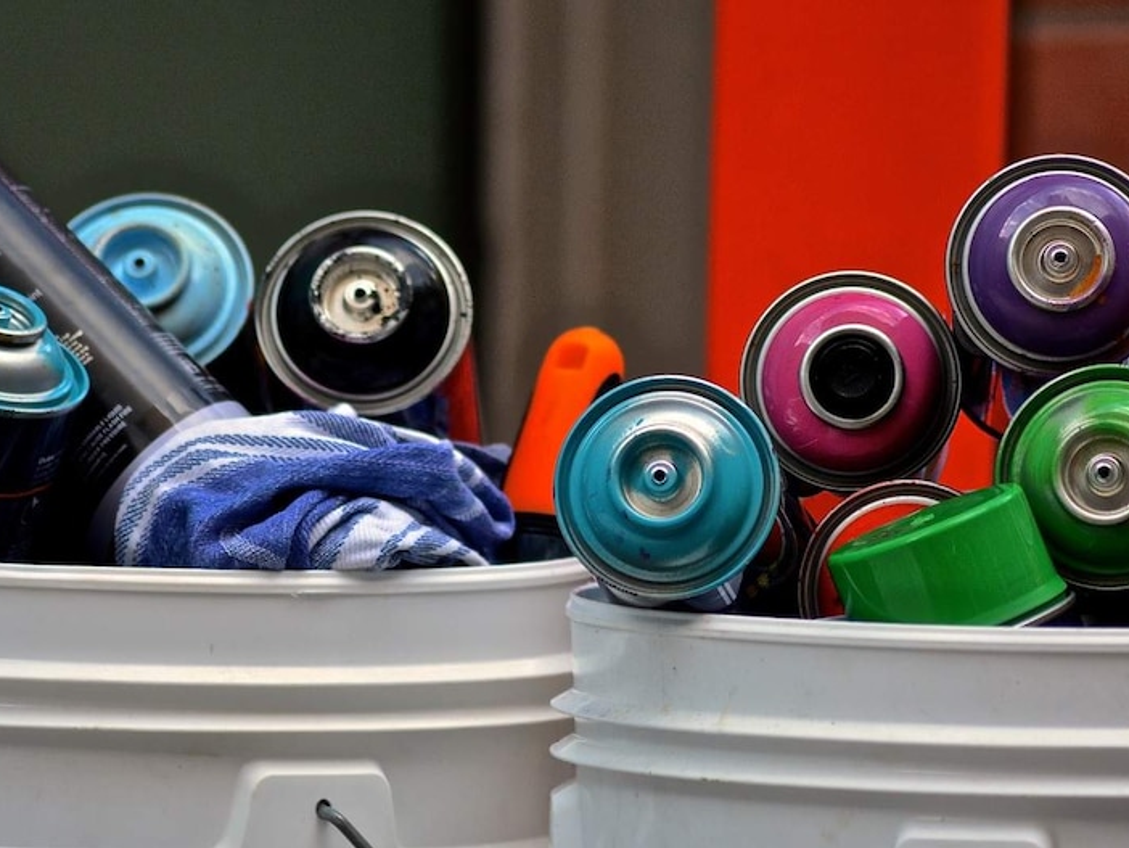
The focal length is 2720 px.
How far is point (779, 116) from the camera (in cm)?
113.1
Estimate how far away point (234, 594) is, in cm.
72.0
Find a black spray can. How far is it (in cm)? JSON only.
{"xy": [372, 322], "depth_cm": 87.6}
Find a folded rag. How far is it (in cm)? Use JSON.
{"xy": [312, 498], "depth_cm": 75.2}
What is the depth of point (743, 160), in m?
1.14
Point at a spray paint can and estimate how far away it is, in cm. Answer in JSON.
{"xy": [1054, 277], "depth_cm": 69.9}
